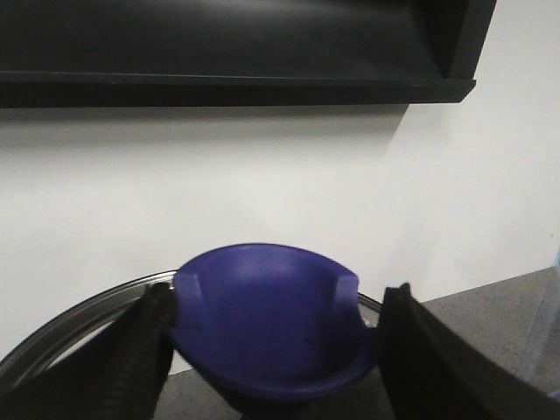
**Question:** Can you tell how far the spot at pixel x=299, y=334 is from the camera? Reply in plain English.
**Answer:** 12.5 cm.

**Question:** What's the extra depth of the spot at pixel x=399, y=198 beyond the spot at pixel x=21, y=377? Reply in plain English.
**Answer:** 36.9 cm behind.

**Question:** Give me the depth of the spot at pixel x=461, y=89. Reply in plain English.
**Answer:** 39.9 cm, roughly.

